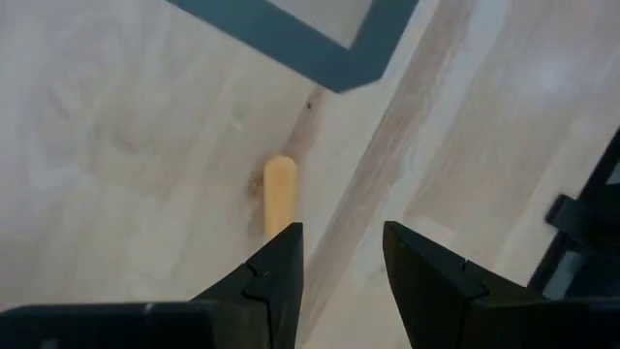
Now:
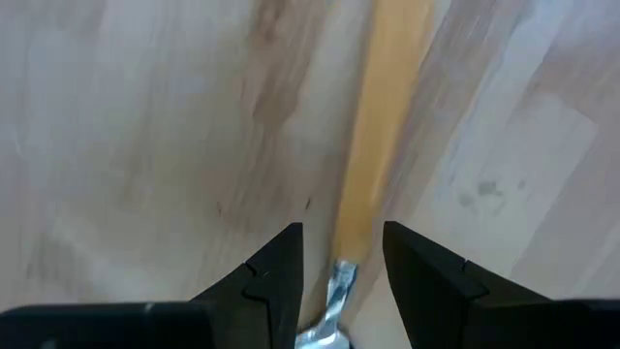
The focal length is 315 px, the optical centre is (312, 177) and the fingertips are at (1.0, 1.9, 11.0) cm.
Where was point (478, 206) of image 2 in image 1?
[380, 279]
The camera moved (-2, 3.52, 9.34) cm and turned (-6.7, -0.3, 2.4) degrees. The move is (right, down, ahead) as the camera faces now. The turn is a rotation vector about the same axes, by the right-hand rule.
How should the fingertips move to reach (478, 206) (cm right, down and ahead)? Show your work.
Same point in image 1: (380, 279)
Lens distortion: small
Corrected for the turn = (380, 279) rotated by (6.7, 0.3, -2.4) degrees = (383, 237)
Disparity in x = 383 - 478 = -95 px
Pixels from centre = 383 - 312 = 71 px
Depth = (focal length · move right - pixels from centre · move ahead) / disparity = (315 · (-2) - 71 · 9.34) / (-95) = (-630 - 663.14) / (-95) = -1293.14 / (-95) = 13.6 cm
Right of the camera = (x - centre x) · depth / focal length = (478 - 312) · 13.6 / 315 = 7.2 cm
Down from the camera = (y - centre y) · depth / focal length = (206 - 177) · 13.6 / 315 = 1.3 cm
Offset = (right, down, depth) - fingertips = (7.2, 1.3, 13.6) - (1.0, 1.9, 11.0) = (6.2, -0.6, 2.6) cm
If I closed now, would that point be between the fingertips? no
